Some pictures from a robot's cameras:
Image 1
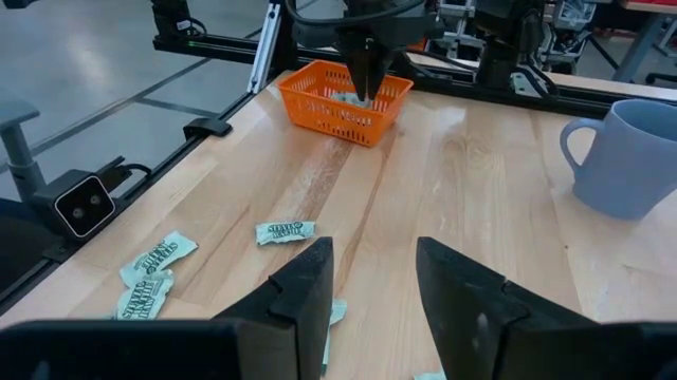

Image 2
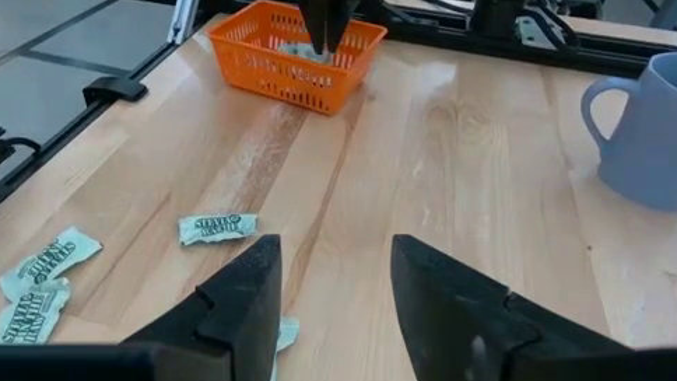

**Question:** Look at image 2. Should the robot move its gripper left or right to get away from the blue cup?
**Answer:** left

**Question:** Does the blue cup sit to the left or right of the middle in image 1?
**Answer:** right

